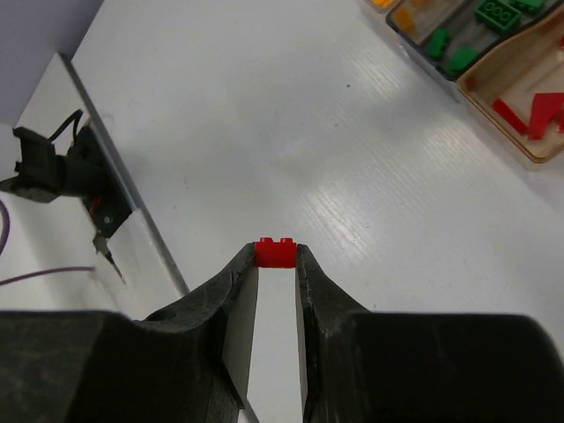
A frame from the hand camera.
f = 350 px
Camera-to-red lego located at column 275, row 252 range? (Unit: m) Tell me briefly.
Somewhere near 0.136 m.
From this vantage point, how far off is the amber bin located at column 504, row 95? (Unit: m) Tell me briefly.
Estimated at 0.281 m.
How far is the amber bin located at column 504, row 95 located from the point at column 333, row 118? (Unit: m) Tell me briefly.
Approximately 0.153 m.
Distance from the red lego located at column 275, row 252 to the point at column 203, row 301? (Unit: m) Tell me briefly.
0.052 m or so.
